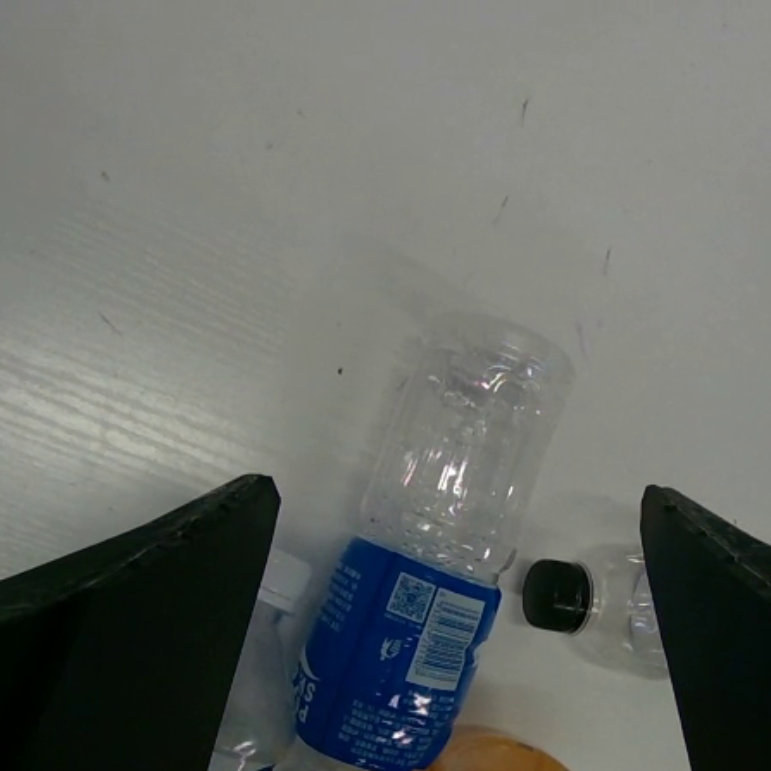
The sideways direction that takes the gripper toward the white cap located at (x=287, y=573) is left.
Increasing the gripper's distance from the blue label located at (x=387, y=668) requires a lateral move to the right.
